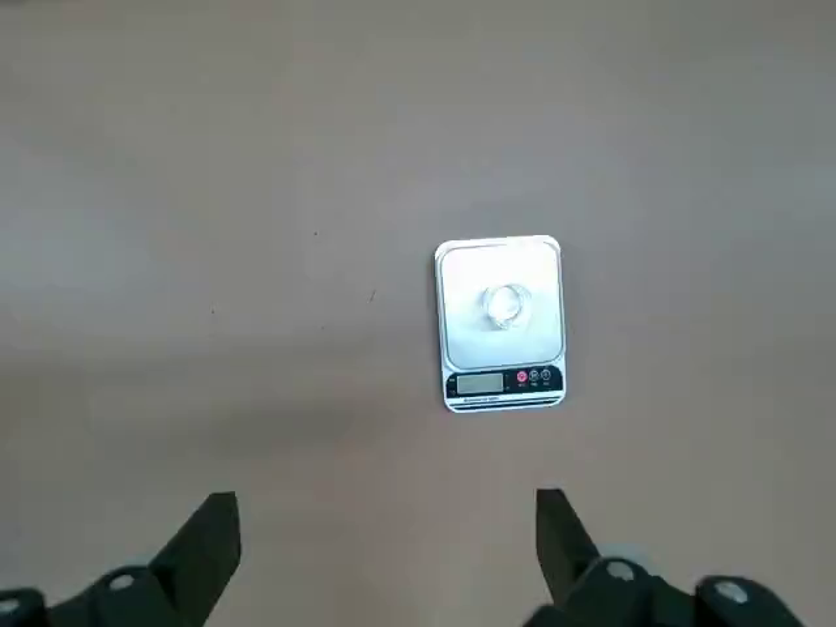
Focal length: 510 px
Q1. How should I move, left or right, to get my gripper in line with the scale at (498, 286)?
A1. Right

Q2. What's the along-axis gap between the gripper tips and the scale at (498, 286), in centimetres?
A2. ~43.2 centimetres

